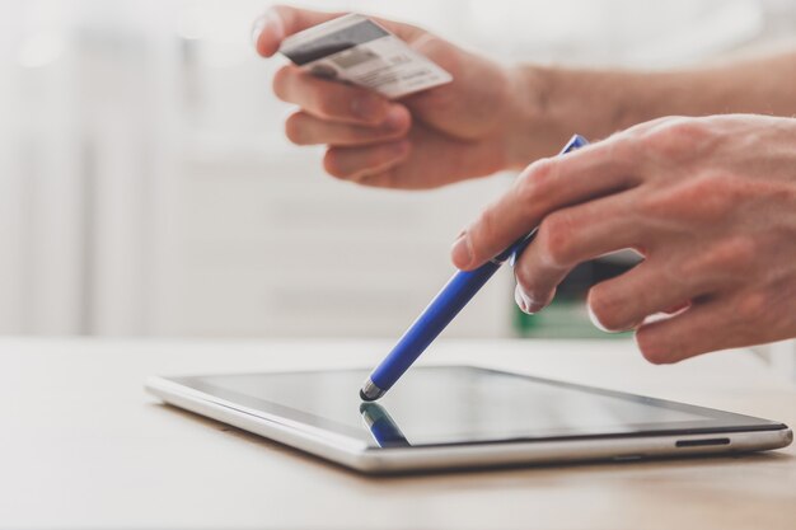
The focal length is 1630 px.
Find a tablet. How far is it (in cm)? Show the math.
Position in the image: (462, 417)
Endpoints: (146, 387), (787, 437)
Size in the image = √((787 - 146)² + (437 - 387)²) = 643 px
True size ≈ 22.7 cm
Depth = focal length × true size / size in the image = 1630 × 22.7 / 643 = 57.5 cm
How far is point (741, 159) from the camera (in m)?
0.568
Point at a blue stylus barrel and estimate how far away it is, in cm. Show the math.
Position in the image: (444, 310)
Endpoints: (365, 397), (586, 142)
Size in the image = √((586 - 365)² + (397 - 142)²) = 337 px
True size ≈ 12.5 cm
Depth = focal length × true size / size in the image = 1630 × 12.5 / 337 = 60.5 cm
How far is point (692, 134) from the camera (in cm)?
56.4
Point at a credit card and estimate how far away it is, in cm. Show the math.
Position in the image: (363, 57)
Endpoints: (288, 37), (452, 79)
Size in the image = √((452 - 288)² + (79 - 37)²) = 169 px
True size ≈ 8.5 cm
Depth = focal length × true size / size in the image = 1630 × 8.5 / 169 = 82.0 cm
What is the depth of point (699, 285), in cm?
56.6
